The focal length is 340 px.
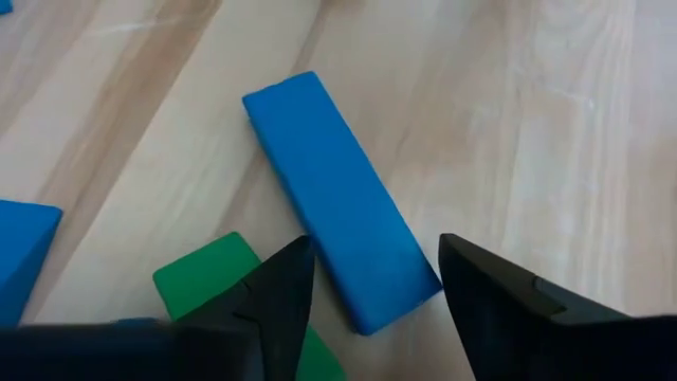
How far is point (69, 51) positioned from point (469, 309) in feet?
0.475

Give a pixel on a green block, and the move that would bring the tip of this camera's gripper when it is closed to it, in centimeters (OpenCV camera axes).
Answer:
[206,280], offset (-4.4, 0.4, -2.4)

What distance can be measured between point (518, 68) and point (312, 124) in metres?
0.083

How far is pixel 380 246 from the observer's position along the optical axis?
0.092 meters

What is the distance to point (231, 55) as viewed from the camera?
117 mm

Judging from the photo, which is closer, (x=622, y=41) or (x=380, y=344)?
(x=380, y=344)

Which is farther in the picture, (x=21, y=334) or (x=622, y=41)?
(x=622, y=41)

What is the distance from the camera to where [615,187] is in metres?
0.117

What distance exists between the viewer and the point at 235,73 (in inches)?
4.54

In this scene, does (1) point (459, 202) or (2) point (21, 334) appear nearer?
(2) point (21, 334)

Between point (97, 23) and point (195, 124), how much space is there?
5.1 centimetres

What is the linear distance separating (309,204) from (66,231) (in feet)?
0.228

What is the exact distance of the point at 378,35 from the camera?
4.90 inches

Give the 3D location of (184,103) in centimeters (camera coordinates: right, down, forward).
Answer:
(-5.1, -2.8, 11.1)

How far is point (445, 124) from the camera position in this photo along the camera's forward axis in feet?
0.385

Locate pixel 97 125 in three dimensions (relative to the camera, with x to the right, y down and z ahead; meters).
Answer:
(-0.076, -0.020, 0.106)

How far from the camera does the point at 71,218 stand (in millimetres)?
97

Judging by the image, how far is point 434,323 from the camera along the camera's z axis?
0.100 m

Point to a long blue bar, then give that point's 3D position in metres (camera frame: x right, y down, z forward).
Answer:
(339, 224), at (-0.001, 0.009, 0.092)
